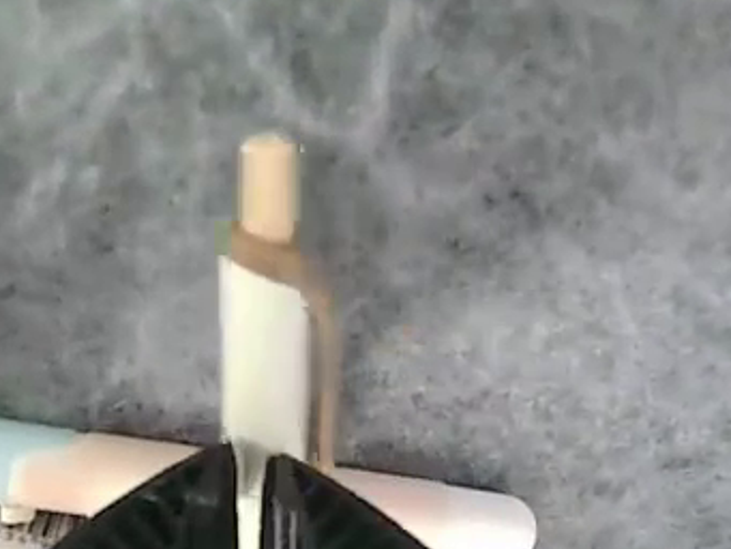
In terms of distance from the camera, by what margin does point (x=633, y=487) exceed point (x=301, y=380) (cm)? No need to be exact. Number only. 3
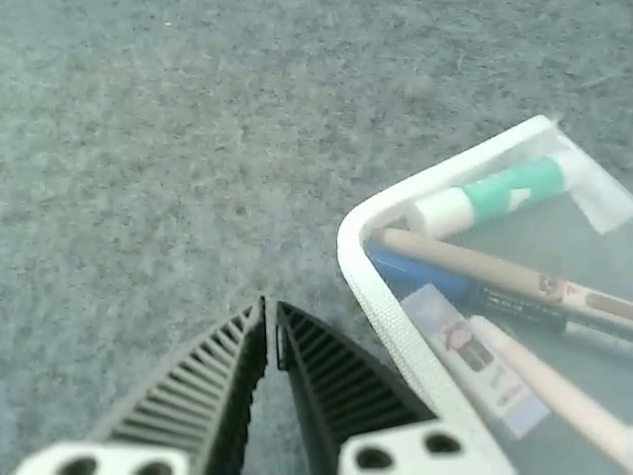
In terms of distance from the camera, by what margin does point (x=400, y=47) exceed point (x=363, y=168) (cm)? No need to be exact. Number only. 3
